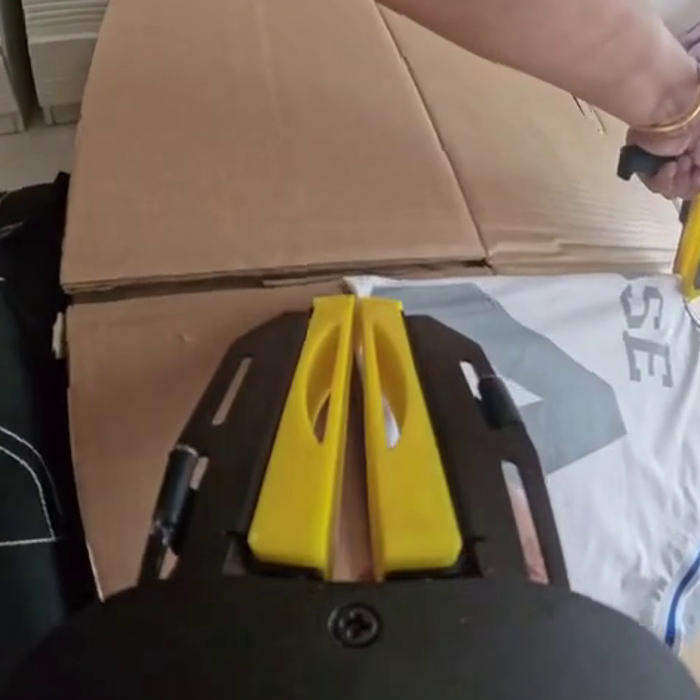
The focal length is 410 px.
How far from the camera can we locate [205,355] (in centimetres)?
24.4

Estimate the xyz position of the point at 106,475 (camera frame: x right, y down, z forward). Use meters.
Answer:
(-0.138, 0.074, 0.209)

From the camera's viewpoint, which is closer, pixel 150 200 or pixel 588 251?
pixel 150 200

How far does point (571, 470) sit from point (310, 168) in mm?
326

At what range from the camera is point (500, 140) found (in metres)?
0.429

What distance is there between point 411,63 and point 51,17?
1166 mm

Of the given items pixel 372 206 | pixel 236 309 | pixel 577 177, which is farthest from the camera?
pixel 577 177

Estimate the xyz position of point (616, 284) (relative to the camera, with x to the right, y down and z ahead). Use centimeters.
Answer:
(29.3, -6.6, 39.6)

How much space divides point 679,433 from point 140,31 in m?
0.704

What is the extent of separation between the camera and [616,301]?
0.390 metres

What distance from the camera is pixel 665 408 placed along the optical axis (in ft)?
1.262

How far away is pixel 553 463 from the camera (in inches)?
11.99

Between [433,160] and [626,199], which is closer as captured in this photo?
[433,160]

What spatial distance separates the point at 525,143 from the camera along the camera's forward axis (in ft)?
1.482

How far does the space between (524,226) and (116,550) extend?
436 mm

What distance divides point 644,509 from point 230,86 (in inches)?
21.47

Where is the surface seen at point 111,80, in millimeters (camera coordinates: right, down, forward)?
(-199, -215, 262)

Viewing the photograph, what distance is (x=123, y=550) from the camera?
20.1cm

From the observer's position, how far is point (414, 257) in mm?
318

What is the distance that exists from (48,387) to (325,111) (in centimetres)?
31.2

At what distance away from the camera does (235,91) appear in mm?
302

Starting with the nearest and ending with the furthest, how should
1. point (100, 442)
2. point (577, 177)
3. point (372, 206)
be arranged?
1. point (100, 442)
2. point (372, 206)
3. point (577, 177)

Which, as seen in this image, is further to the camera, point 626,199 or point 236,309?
point 626,199
